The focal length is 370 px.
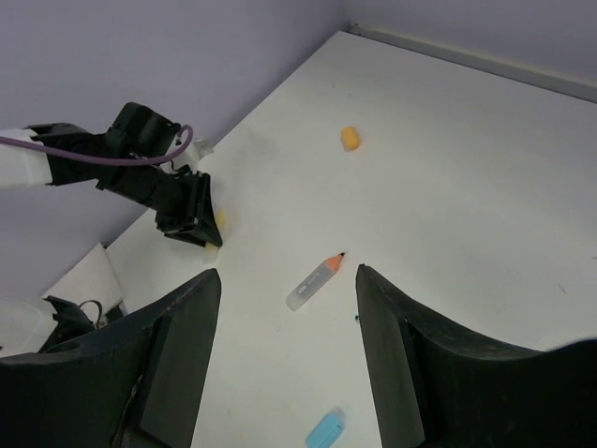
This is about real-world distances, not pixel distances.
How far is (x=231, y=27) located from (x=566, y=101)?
1.862ft

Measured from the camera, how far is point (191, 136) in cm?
54.3

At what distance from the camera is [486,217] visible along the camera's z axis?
45.7 centimetres

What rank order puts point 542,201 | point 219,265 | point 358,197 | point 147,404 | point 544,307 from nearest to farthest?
point 147,404
point 544,307
point 542,201
point 358,197
point 219,265

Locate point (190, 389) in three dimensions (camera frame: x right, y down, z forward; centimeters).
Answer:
(-3.2, 5.0, 11.1)

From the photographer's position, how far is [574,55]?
49.7 cm

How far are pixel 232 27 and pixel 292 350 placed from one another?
0.589m

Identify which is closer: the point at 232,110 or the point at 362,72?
the point at 362,72

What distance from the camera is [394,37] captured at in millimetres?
736

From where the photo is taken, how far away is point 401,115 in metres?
0.604

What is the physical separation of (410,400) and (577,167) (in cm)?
49.2

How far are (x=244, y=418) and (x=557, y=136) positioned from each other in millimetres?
537

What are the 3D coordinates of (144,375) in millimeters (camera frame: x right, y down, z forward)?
(-33, 33, 80)

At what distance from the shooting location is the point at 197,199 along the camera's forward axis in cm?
56.4

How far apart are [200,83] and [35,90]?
0.890 feet

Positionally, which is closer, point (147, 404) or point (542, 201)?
point (147, 404)

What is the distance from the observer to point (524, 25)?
521 mm

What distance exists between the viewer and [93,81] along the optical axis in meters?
0.620

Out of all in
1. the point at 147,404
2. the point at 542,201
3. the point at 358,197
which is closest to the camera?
the point at 147,404

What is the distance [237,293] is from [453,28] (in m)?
0.566

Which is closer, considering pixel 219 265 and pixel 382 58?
pixel 219 265

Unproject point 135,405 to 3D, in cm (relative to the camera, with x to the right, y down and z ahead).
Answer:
(-3.3, 3.7, 7.5)

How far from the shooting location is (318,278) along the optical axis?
502mm
